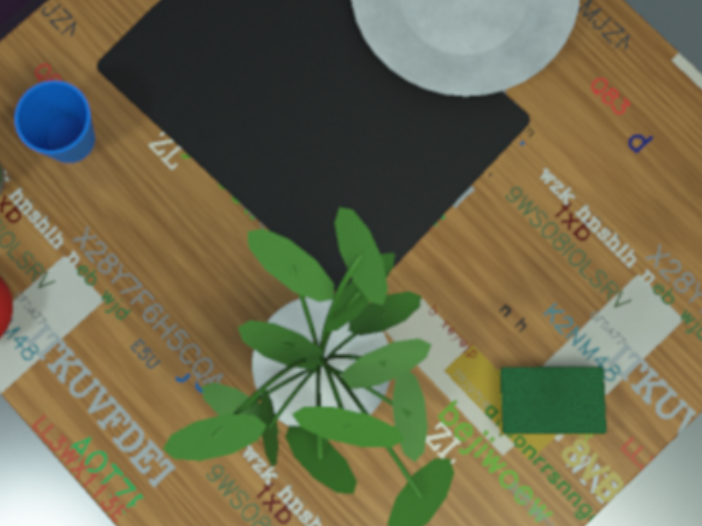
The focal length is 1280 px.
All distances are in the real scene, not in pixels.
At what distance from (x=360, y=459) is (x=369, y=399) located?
0.122 metres

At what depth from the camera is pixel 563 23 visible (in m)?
1.282

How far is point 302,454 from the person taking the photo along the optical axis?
88.3cm

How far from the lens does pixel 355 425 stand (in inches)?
33.52

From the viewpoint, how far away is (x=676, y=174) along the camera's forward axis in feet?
4.189

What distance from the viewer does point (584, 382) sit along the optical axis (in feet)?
3.994

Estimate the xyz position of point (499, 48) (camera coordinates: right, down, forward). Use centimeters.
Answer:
(15.0, -21.7, 129.3)

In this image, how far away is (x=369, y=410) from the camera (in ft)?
3.696

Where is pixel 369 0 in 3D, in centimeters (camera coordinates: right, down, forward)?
(1.9, -26.6, 129.0)

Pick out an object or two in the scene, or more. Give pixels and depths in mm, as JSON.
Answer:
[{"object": "sponge", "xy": [551, 402], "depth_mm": 1214}, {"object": "cup", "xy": [56, 122], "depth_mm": 1281}]

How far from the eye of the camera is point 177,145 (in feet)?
4.203

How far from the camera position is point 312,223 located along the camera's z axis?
1267 millimetres
